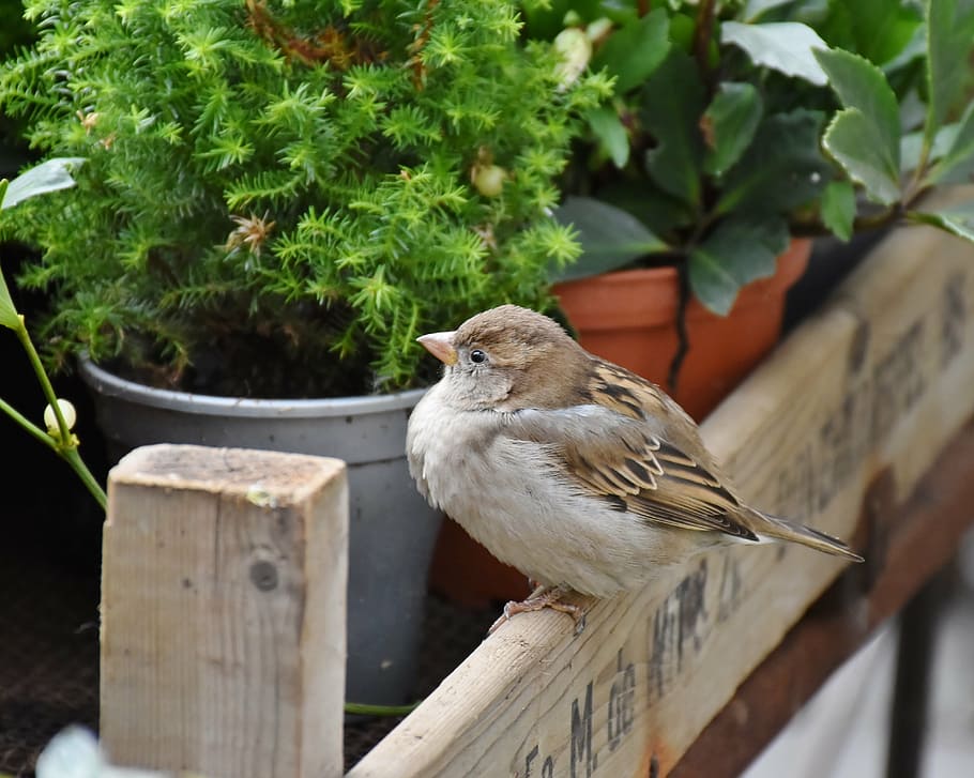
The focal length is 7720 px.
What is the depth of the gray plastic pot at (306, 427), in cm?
213.9
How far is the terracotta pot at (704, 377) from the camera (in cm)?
224.3
